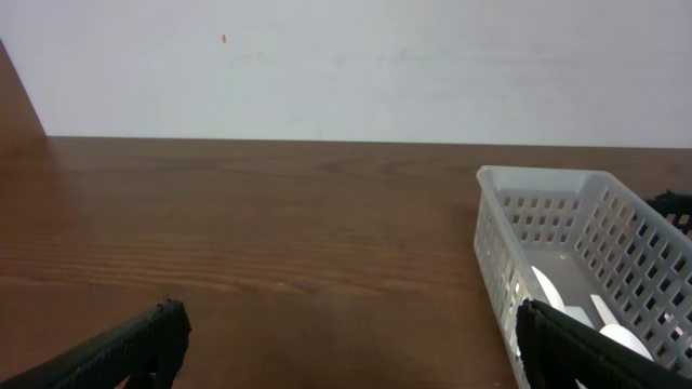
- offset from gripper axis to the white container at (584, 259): 23.7 cm to the right; 14.0 cm down
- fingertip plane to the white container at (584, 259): 21.6 cm
